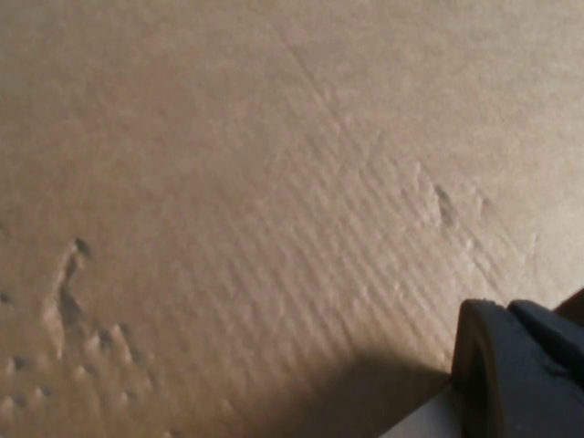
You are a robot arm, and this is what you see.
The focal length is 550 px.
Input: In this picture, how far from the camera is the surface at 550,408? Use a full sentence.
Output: The distance between the camera and the surface at 550,408 comes out to 76 millimetres.
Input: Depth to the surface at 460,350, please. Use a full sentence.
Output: The surface at 460,350 is at a depth of 114 millimetres.
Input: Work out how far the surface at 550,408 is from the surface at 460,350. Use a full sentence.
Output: The actual distance between the surface at 550,408 and the surface at 460,350 is close to 38 millimetres.
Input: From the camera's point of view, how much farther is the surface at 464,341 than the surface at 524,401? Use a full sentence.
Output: The camera's distance to the surface at 464,341 is greater than its distance to the surface at 524,401 by 34 millimetres.
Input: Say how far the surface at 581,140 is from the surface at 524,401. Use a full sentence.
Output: The vector from the surface at 581,140 to the surface at 524,401 has a length of 122 millimetres.
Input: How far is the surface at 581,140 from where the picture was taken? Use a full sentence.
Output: Measured from the camera, the surface at 581,140 is 173 millimetres away.
